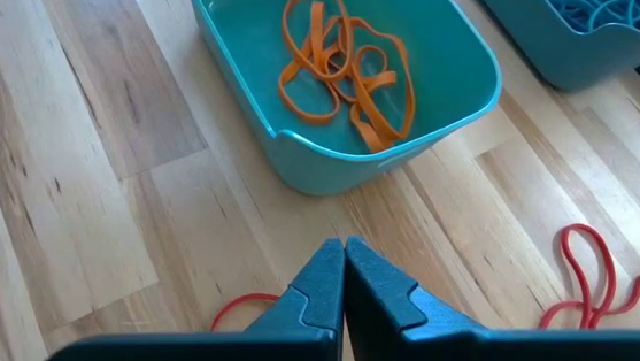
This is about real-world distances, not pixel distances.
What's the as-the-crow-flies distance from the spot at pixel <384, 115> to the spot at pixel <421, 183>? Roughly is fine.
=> 4 centimetres
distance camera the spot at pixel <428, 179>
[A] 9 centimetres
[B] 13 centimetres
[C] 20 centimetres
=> [C]
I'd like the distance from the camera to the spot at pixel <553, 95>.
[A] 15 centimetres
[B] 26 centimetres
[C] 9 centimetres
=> [B]
